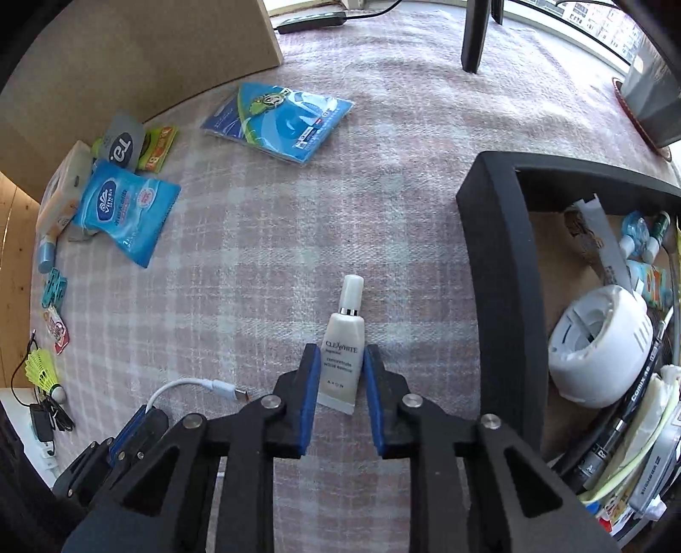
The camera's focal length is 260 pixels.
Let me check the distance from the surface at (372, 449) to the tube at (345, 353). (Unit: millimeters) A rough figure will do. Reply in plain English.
They're about 52 mm apart.
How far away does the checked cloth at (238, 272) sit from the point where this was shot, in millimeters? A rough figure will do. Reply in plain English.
That's 128 mm.
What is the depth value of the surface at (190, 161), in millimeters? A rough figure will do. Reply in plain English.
Roughly 144 mm from the viewpoint.
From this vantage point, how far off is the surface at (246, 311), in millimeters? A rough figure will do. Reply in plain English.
Somewhere near 126 mm.
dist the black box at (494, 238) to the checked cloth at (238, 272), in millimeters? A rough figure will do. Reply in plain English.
approx 118 mm
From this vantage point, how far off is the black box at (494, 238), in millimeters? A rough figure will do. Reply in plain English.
Close to 84 mm.
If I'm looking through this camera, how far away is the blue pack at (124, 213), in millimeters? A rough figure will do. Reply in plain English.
Looks like 144 mm.
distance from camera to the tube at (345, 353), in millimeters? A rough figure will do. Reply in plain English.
114 mm or so.
